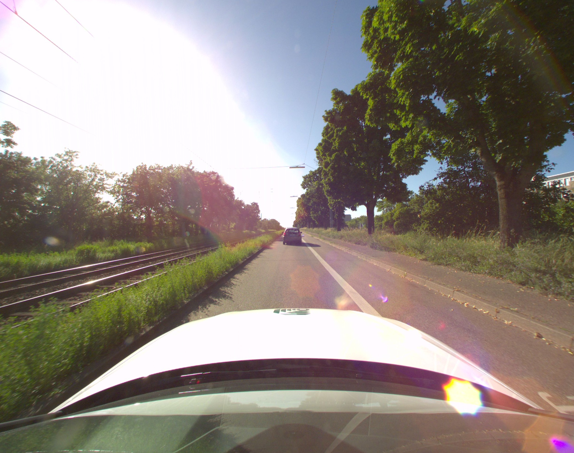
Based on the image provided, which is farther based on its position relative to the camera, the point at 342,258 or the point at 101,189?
the point at 101,189

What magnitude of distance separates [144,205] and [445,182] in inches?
1542

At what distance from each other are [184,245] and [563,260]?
71.3 feet

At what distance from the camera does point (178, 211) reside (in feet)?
131

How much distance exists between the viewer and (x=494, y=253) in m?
6.46

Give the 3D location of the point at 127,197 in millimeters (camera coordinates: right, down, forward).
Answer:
(-23548, -4248, 32516)

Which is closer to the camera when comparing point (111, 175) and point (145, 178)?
point (111, 175)

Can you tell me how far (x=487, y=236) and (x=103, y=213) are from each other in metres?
37.7

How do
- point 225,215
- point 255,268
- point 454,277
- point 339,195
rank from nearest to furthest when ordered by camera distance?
point 454,277 → point 255,268 → point 339,195 → point 225,215

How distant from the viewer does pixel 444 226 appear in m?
15.0

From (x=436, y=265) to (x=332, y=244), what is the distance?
1150 cm

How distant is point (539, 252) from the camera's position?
564cm

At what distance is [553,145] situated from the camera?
777 cm

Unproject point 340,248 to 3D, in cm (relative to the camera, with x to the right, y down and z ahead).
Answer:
(384, 153, 1553)

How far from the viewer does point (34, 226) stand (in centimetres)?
2095

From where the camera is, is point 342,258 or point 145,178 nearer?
point 342,258

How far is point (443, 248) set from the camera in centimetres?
830

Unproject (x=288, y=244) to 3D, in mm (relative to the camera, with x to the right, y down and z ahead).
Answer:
(149, 1551, 19306)

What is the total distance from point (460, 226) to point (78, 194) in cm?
3462

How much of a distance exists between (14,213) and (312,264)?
32863 mm

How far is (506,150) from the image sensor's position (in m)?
6.23

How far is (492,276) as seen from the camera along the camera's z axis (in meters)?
5.63

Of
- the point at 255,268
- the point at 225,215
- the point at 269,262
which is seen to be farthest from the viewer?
the point at 225,215
